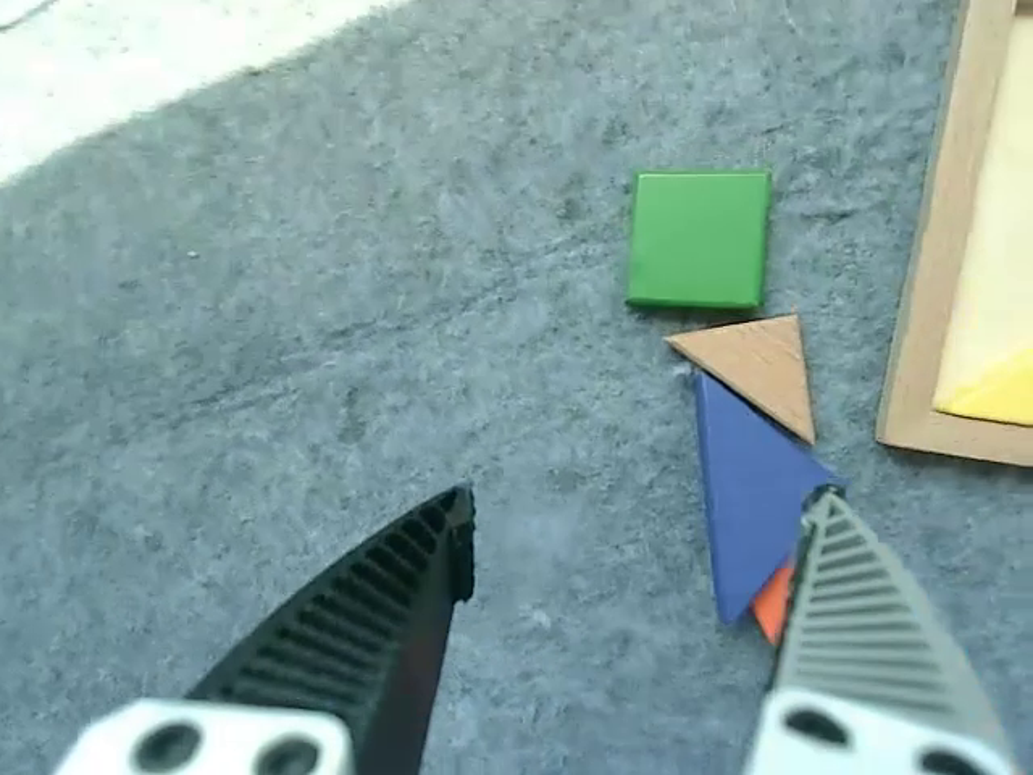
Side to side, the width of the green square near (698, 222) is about 1.3 inches.
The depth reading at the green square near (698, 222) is 7.5 inches.
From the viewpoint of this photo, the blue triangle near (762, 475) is 7.4 inches away.
